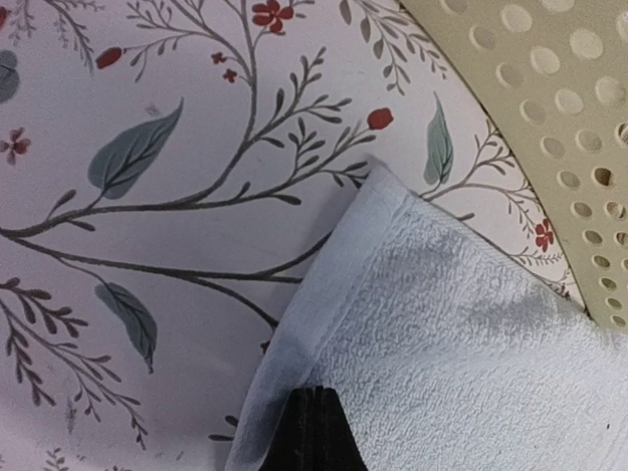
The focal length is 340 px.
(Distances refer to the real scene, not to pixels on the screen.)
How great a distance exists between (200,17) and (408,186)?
84mm

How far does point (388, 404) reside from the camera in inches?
4.15

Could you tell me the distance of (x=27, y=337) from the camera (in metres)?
0.07

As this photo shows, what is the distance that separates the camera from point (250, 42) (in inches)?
3.51

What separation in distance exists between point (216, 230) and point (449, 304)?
0.257 feet

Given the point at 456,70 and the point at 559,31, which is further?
the point at 456,70

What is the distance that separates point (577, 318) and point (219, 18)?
194 mm

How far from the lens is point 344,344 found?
100 mm

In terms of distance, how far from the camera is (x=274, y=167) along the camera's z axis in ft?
0.30

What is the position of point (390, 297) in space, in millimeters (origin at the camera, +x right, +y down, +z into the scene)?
(24, 19, 103)

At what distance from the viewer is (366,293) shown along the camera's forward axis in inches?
3.98

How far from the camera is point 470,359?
0.11 metres

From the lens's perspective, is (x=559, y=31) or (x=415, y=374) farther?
(x=415, y=374)

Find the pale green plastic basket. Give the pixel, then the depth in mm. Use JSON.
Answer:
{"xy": [557, 113], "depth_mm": 85}

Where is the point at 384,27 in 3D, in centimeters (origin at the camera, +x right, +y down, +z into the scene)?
(2.4, -7.2, 10.2)

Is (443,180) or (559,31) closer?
(559,31)

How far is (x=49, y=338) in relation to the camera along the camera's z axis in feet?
0.24

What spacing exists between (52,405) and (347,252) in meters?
0.10
